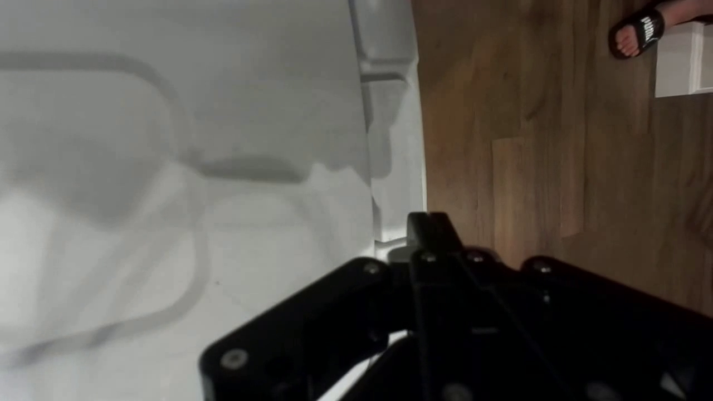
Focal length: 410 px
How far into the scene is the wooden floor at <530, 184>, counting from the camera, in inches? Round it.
42
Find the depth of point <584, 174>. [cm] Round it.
117
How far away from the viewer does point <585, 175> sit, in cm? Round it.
117
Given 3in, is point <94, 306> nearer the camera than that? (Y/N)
N
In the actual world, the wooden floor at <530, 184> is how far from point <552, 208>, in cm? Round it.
12
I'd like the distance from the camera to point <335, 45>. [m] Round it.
0.19
